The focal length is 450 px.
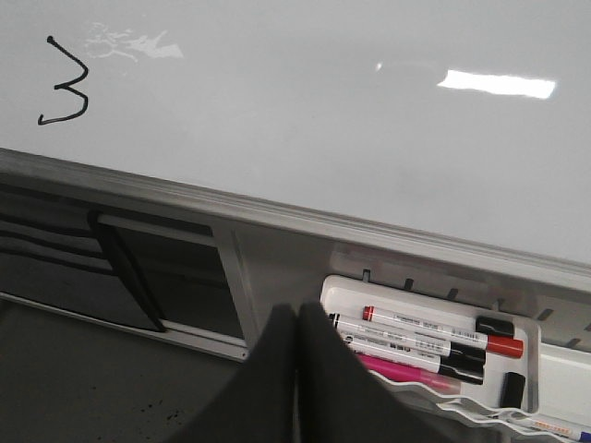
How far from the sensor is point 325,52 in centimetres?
28.6

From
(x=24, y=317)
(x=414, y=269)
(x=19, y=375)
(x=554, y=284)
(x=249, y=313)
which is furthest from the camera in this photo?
(x=24, y=317)

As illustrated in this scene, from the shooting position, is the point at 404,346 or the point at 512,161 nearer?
the point at 512,161

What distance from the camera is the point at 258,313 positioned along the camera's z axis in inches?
22.00

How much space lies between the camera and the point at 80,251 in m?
0.530

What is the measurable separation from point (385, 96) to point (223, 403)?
9.72 inches

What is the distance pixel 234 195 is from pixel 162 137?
0.219 ft

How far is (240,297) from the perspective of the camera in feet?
1.722

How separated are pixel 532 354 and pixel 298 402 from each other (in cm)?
38.4

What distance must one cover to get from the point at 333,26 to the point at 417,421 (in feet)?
0.849

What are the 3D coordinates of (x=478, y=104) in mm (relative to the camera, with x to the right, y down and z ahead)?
(108, -65, 274)

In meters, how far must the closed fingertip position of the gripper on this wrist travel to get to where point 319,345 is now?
0.028

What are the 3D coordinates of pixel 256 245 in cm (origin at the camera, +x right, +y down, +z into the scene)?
(-4.1, 3.2, 43.2)

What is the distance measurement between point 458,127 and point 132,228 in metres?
0.344

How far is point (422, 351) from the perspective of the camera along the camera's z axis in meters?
0.411

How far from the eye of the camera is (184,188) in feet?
1.117

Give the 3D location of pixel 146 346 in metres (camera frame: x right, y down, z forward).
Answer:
(-0.384, 0.338, 1.141)

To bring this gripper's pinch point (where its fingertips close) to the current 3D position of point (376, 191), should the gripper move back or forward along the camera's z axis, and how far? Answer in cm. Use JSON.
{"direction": "forward", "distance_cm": 19.0}

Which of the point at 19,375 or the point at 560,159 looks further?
the point at 19,375

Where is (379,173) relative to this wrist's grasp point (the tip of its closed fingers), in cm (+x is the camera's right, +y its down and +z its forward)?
(5.3, -5.8, 18.5)

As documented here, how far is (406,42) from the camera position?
0.896 feet

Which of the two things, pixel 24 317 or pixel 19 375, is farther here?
pixel 24 317

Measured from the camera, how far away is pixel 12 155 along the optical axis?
0.368 metres

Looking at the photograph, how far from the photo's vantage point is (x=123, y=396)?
107.2cm

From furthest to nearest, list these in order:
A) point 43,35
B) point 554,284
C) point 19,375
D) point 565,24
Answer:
1. point 19,375
2. point 43,35
3. point 554,284
4. point 565,24

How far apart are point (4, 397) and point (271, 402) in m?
1.290

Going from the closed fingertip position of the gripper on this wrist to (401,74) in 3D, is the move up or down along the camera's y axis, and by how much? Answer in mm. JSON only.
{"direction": "up", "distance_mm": 116}
